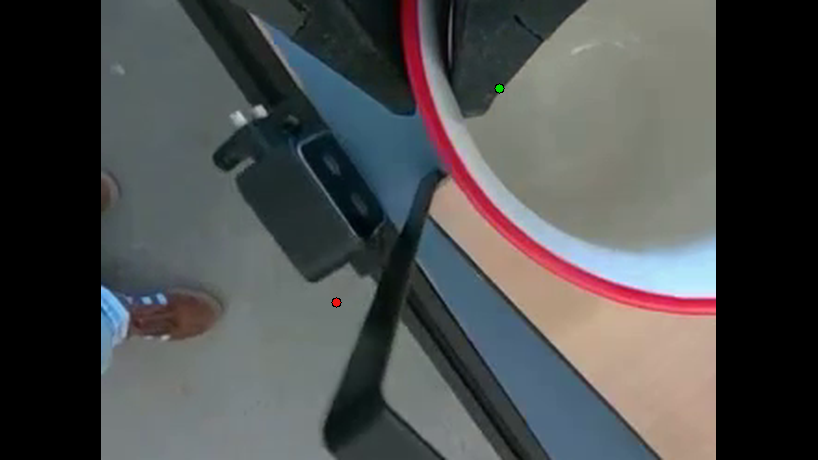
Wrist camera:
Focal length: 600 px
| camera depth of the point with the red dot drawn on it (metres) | 1.085 |
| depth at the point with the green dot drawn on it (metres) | 0.091 |
